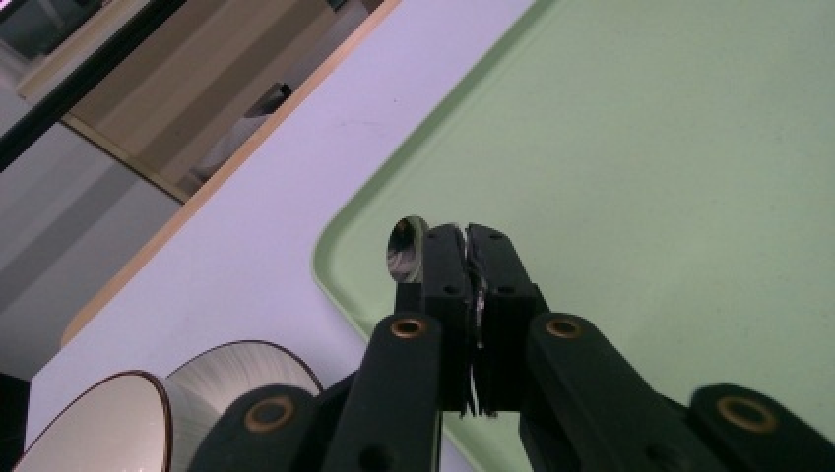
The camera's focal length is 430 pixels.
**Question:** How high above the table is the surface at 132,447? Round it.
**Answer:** 5 centimeters

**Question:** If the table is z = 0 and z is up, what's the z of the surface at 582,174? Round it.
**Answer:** 0 centimeters

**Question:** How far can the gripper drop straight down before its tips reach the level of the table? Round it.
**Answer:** 8 centimeters

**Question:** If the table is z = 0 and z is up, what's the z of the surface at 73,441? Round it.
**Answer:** 6 centimeters

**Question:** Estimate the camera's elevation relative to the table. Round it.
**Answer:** 16 centimeters

